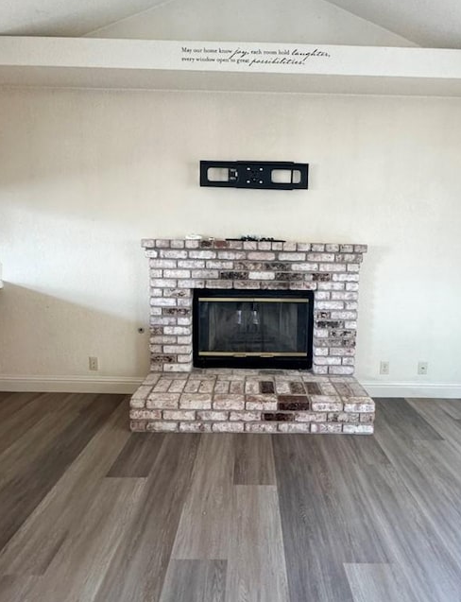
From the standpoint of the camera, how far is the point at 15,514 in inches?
71.4

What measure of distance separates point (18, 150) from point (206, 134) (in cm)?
150

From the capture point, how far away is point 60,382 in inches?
124

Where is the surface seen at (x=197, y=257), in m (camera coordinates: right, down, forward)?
(-0.24, -0.35, 2.79)

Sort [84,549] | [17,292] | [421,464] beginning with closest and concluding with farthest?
[84,549] → [421,464] → [17,292]

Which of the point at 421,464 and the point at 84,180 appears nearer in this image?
the point at 421,464

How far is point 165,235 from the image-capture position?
115 inches

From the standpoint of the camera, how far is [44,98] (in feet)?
9.18

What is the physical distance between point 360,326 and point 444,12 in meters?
2.22

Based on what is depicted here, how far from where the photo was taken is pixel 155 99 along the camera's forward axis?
2747 mm

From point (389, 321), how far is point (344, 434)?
3.37 feet

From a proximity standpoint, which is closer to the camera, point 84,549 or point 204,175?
point 84,549

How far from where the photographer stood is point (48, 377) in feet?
10.3

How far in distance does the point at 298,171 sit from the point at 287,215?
0.36 meters

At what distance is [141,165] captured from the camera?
2848 millimetres

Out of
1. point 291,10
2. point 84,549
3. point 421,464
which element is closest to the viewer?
point 84,549

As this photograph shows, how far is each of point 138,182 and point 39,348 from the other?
1.60m

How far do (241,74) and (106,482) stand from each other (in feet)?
8.66

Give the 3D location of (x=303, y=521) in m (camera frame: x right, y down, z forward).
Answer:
(0.34, 1.01, 1.71)

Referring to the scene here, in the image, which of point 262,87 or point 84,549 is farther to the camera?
point 262,87

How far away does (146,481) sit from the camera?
6.61 ft

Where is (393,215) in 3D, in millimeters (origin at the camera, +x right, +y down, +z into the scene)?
(1328, -696, 2789)

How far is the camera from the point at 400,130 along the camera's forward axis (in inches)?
105
